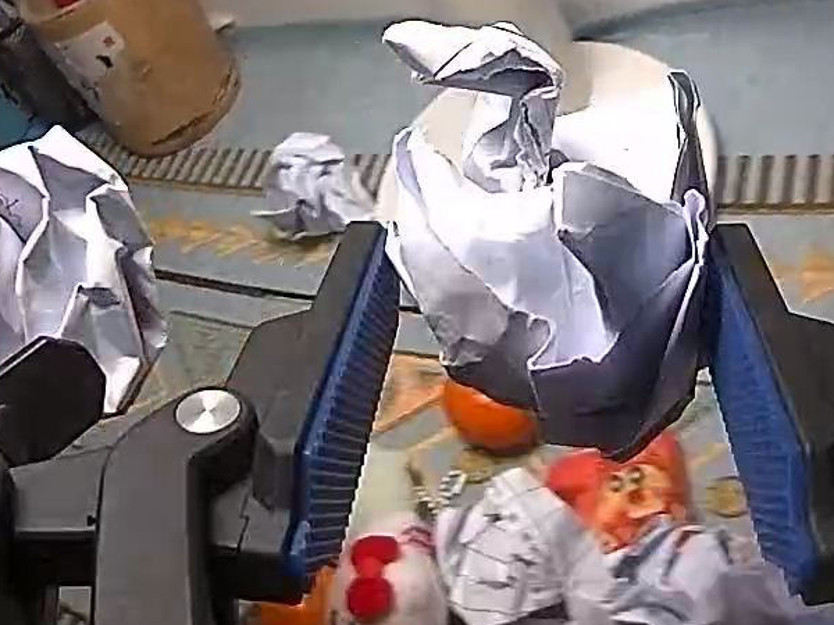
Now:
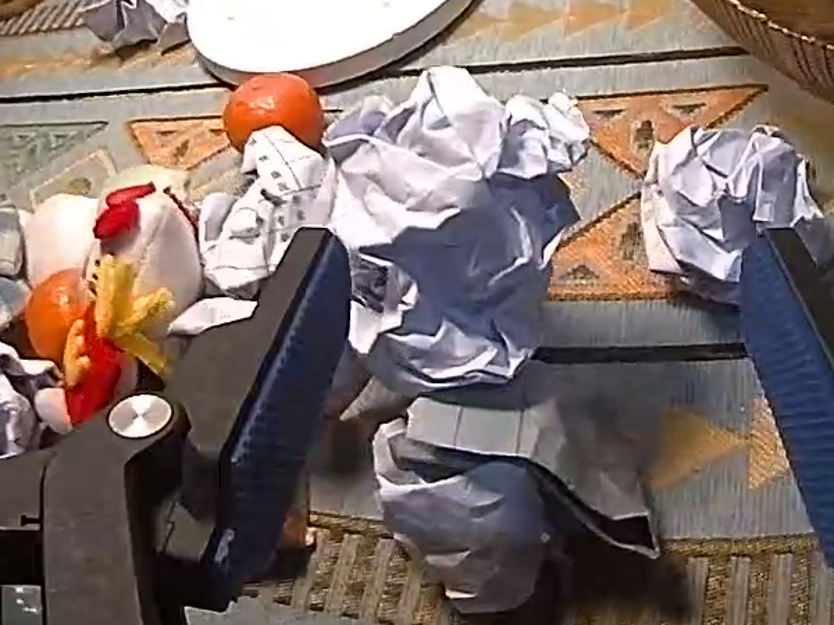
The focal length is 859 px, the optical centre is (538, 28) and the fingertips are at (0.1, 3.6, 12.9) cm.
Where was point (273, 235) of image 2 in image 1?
[523, 591]
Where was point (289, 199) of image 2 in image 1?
[541, 560]
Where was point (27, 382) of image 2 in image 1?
out of view
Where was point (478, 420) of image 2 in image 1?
out of view
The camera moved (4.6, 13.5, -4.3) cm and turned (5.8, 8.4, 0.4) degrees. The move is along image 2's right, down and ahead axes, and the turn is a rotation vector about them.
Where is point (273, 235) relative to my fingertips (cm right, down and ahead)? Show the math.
Match in image 1: (523, 591)
Lens distortion: too large to triangulate
Depth by eye ≈ 25.1 cm
Right of the camera ≈ -8.2 cm
Down from the camera ≈ 6.4 cm
Offset = (right, down, depth) - fingertips = (-8.2, 6.4, 25.1) - (0.1, 3.6, 12.9) = (-8.3, 2.8, 12.2) cm
Would closing now pinch that exact spot? no
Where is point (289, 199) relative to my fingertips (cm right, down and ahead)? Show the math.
Match in image 1: (541, 560)
Lens distortion: too large to triangulate
Depth by eye ≈ 25.4 cm
Right of the camera ≈ -7.7 cm
Down from the camera ≈ 5.3 cm
Offset = (right, down, depth) - fingertips = (-7.7, 5.3, 25.4) - (0.1, 3.6, 12.9) = (-7.8, 1.7, 12.5) cm
Would closing now pinch that exact spot? no
